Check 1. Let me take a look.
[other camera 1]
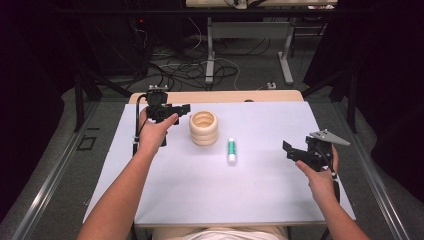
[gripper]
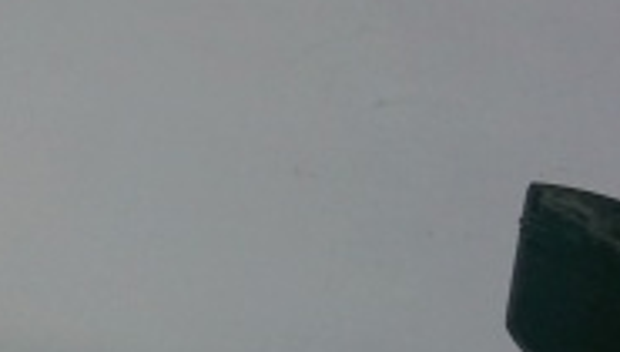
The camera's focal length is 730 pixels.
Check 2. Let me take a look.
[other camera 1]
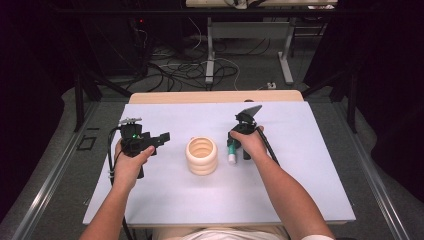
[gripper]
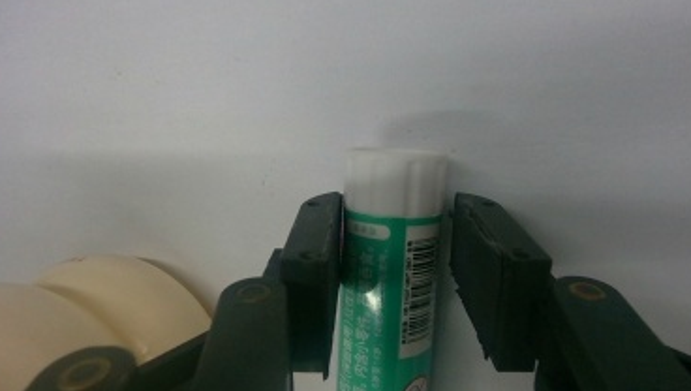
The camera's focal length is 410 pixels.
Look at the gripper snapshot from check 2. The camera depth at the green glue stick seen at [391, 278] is 8.1 centimeters.
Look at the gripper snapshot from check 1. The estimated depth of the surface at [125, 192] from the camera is 26.2 centimeters.
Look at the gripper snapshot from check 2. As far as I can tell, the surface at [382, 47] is 10.7 centimeters from the camera.
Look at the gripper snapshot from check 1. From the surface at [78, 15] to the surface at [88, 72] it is 4.7 centimeters.
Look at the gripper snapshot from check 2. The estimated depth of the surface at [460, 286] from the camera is 8.6 centimeters.
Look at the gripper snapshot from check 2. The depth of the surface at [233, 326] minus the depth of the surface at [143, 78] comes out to -8.5 centimeters.
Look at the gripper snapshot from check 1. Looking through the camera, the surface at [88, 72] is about 31.0 centimeters away.
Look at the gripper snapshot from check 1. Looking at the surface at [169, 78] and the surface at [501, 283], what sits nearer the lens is the surface at [501, 283].
